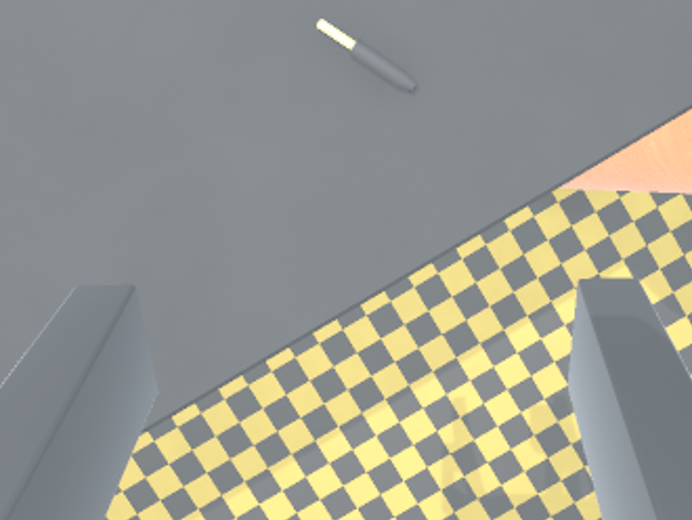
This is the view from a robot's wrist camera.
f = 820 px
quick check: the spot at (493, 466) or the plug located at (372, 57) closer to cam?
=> The plug located at (372, 57) is the nearer one.
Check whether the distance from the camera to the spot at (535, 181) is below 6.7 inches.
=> no
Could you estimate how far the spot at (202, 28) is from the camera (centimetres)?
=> Close to 35.6 centimetres.
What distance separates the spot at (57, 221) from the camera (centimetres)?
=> It's 36.8 centimetres away.
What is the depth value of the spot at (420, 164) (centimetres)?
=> The spot at (420, 164) sits about 35.6 centimetres away.
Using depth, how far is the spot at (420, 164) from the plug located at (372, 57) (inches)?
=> I'd say 2.0 inches.
